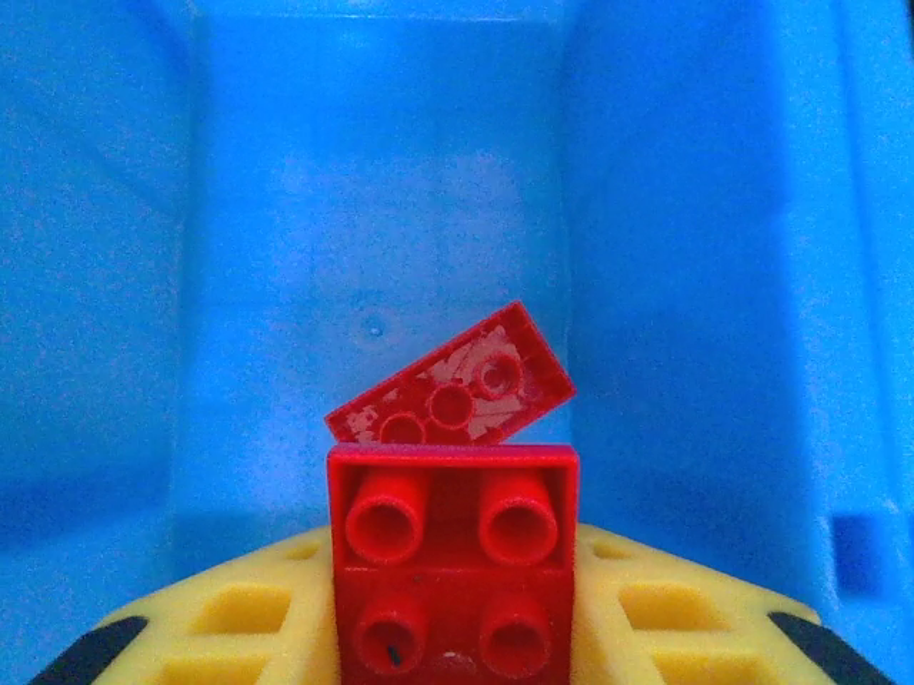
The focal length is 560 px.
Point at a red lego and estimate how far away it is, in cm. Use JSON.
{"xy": [454, 538], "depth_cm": 7.6}
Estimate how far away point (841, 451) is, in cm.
7.3
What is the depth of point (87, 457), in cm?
13.4
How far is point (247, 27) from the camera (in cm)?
19.1
